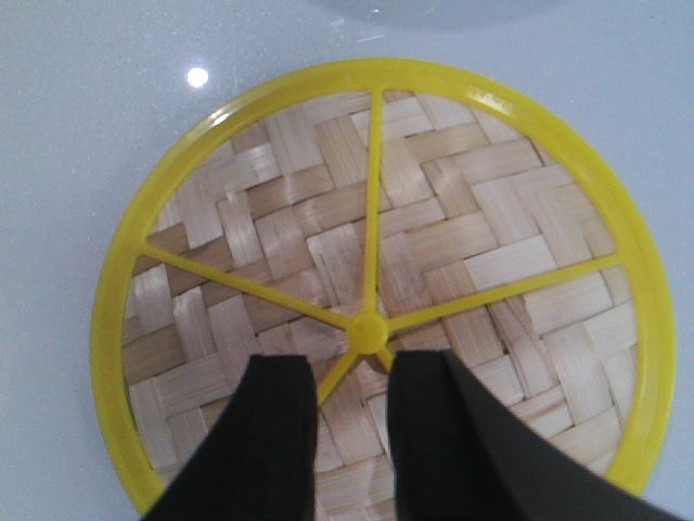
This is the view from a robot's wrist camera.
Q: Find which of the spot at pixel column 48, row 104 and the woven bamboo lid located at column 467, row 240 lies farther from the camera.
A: The spot at pixel column 48, row 104
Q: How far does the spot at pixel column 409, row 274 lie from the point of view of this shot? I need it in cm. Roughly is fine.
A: 19cm
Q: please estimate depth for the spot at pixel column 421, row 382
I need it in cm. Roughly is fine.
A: 10cm
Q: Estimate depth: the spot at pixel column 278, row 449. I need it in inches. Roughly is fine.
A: 3in
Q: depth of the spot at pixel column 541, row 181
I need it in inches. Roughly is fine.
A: 8in
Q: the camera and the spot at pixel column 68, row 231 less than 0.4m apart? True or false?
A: True
